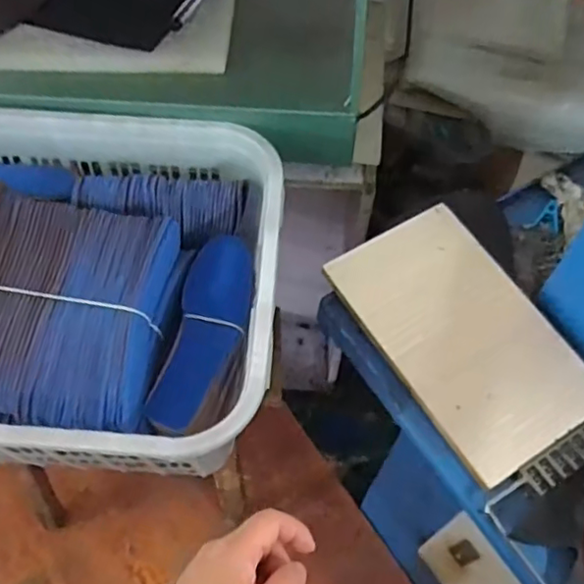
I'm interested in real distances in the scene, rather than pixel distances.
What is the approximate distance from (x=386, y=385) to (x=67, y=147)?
0.497 metres

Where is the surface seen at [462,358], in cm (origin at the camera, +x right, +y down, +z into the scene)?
(19.0, 7.4, 69.3)

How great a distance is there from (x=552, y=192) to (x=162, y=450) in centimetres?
59.9

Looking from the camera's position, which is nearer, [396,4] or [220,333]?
[220,333]

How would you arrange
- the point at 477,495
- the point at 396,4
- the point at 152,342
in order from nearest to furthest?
1. the point at 477,495
2. the point at 152,342
3. the point at 396,4

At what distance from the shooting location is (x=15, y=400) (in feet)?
2.017

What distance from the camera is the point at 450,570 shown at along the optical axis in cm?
91.4

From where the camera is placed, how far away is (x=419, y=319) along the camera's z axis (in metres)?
0.711

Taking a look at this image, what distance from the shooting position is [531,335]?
2.316 ft

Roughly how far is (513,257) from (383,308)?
205 millimetres

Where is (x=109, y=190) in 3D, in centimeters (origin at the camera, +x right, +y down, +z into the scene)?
(-22.3, -12.3, 76.1)

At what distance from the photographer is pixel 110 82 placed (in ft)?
2.535

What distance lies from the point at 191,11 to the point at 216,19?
33mm

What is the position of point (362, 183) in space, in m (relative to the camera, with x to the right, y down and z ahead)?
(0.100, -0.154, 0.881)

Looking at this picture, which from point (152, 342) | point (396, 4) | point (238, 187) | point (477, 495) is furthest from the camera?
point (396, 4)

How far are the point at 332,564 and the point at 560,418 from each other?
708 mm

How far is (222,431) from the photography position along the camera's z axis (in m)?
0.590

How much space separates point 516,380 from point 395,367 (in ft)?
0.442

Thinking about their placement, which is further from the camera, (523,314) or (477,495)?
(523,314)

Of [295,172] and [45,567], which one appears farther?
[45,567]

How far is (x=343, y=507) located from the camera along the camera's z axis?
4.188 feet

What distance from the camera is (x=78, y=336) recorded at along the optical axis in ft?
2.056

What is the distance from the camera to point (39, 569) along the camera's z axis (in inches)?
45.57
